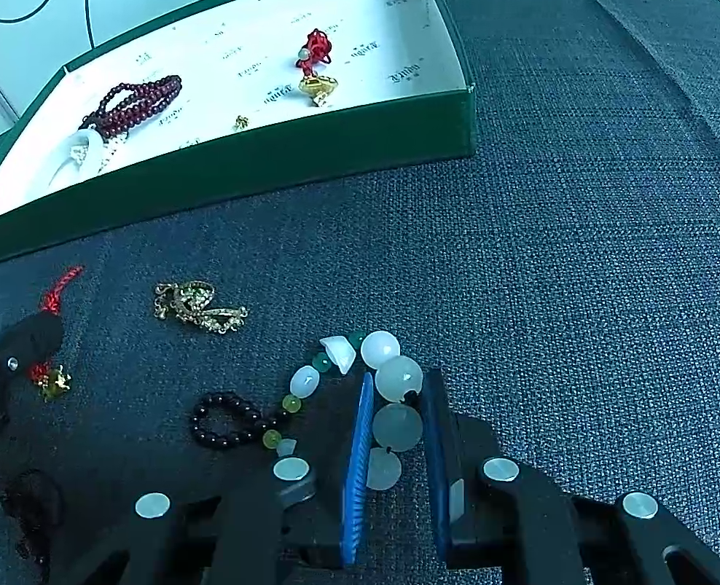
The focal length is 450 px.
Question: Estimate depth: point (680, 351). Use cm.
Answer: 12.0

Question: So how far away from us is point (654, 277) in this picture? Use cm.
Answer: 13.5

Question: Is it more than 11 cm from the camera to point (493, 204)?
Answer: yes

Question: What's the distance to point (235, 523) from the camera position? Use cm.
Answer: 6.4

